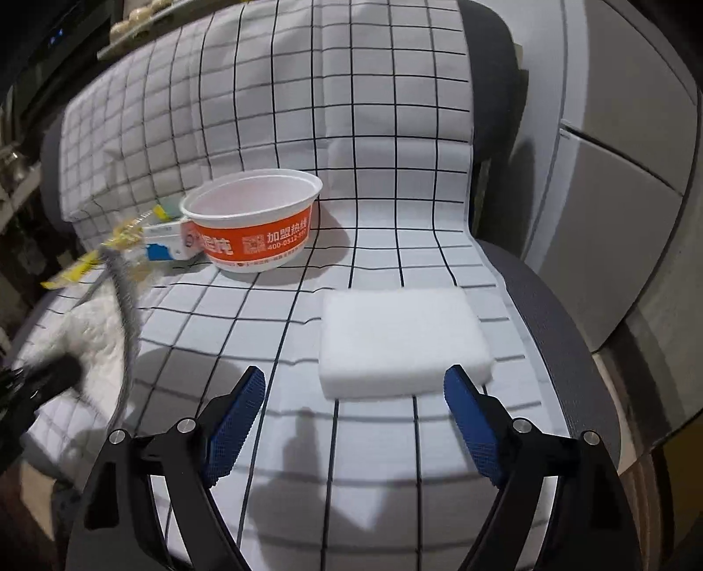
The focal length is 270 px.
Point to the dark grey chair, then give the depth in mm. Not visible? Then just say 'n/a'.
x=549, y=316, 191 mm
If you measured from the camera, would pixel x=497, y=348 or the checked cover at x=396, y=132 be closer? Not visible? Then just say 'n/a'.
Pixel x=497, y=348 is closer.
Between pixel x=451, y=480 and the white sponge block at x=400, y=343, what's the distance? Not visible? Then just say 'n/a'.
Around 85 mm, point to point.
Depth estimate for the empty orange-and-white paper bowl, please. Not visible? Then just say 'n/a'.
I'd estimate 206 mm.
